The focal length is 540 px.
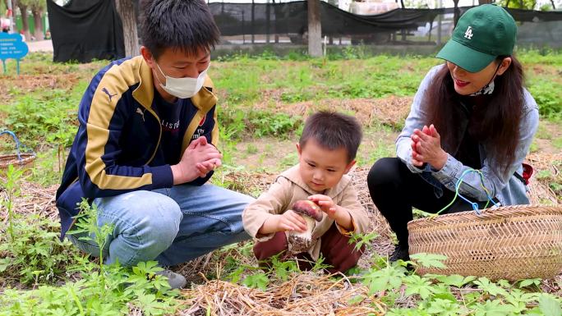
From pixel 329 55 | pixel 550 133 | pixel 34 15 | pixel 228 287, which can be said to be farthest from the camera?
pixel 34 15

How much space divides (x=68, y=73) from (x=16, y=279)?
9833mm

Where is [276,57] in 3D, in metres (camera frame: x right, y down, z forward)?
(-0.13, -2.91, 15.83)

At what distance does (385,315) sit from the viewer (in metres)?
1.80

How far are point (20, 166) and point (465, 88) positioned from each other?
10.8ft

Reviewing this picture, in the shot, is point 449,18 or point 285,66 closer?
point 285,66

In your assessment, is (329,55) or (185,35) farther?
(329,55)

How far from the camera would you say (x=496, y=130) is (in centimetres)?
247

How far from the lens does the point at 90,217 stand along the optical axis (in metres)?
2.08

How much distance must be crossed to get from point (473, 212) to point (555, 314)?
0.58 meters

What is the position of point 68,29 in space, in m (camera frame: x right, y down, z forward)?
(-6.36, -3.86, 16.30)

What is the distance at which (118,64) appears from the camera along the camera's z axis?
2445mm

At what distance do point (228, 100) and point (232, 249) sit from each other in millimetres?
5047

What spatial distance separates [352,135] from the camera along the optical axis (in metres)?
2.42

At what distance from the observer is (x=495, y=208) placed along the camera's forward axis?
7.06 feet

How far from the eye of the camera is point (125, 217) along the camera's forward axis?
7.34 ft

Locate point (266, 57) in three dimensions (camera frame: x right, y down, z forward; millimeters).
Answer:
(-418, -2911, 15812)

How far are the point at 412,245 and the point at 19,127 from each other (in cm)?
488

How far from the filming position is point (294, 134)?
6445mm

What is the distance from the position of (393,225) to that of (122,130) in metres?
1.41

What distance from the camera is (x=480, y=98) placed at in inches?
100

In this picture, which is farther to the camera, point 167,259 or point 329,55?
point 329,55

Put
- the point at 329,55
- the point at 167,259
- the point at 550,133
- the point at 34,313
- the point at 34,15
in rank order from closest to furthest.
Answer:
the point at 34,313 → the point at 167,259 → the point at 550,133 → the point at 329,55 → the point at 34,15
